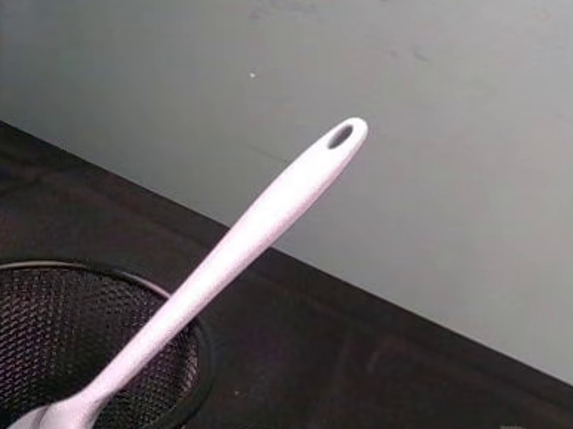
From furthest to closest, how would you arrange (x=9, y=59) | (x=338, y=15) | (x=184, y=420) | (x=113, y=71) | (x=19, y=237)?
(x=9, y=59) > (x=113, y=71) > (x=338, y=15) > (x=19, y=237) > (x=184, y=420)

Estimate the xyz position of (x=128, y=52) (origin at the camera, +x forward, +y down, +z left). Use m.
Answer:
(0.819, -0.219, 0.213)

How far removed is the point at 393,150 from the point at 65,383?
55.4cm

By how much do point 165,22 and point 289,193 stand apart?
25.74 inches

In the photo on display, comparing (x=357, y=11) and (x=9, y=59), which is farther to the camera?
(x=9, y=59)

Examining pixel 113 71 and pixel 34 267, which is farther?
pixel 113 71

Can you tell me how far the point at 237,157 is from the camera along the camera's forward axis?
2.648ft

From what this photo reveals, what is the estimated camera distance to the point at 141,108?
33.06 inches

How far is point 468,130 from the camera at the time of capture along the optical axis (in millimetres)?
675

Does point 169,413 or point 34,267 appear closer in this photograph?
point 169,413

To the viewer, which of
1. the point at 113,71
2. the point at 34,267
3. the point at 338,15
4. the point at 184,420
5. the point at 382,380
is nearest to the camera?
the point at 184,420

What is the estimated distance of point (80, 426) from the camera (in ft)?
0.662

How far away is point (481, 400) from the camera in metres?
0.364

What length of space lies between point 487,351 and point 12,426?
0.309 meters

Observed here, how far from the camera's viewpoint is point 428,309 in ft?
2.532

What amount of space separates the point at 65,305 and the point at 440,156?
560 mm

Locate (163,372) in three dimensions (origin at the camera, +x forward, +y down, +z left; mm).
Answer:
(209, 56, 43)

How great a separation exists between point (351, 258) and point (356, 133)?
0.605 m

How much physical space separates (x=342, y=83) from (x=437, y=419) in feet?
1.547

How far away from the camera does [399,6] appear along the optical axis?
0.662 m

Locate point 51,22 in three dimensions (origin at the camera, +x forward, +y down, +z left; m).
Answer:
(0.852, -0.267, 0.326)

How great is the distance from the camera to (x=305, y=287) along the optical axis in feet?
1.367

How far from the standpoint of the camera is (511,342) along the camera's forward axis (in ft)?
2.433
